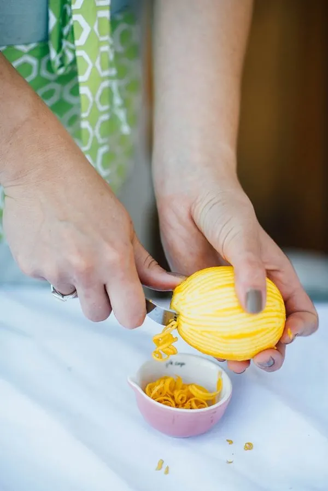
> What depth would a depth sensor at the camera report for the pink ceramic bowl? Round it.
It's roughly 62 centimeters from the lens.
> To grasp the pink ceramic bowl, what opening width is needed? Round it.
Close to 7 centimeters.
